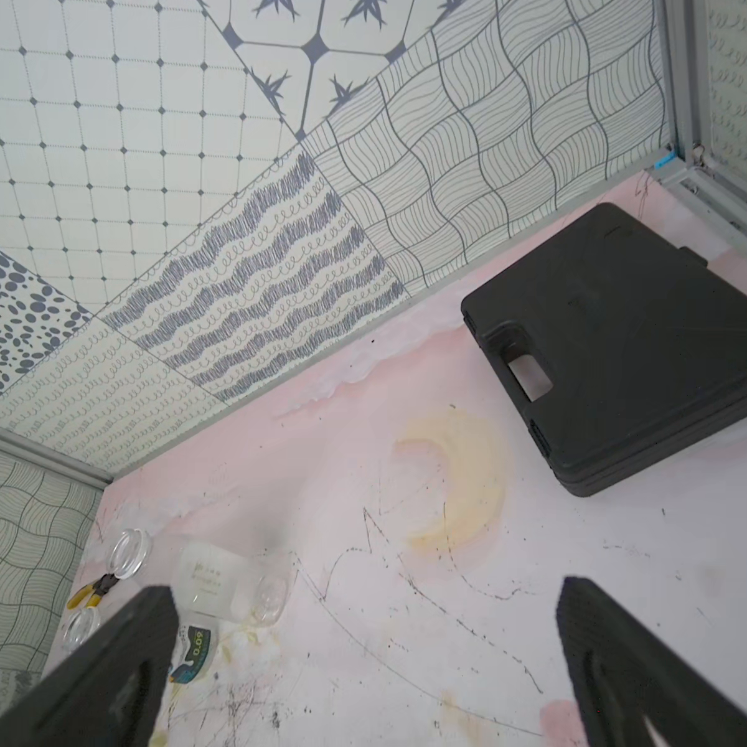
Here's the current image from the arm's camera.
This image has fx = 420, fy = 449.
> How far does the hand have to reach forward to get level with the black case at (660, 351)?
That'd be 24.2 centimetres.
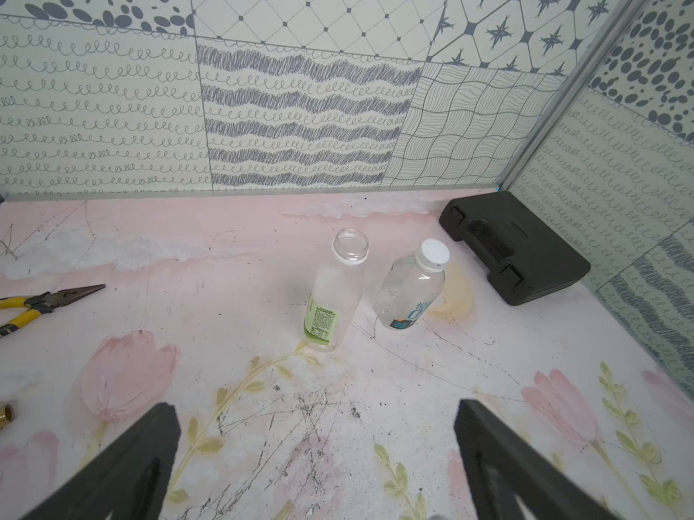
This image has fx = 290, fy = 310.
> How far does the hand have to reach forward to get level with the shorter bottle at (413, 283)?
That'd be 28.1 centimetres.
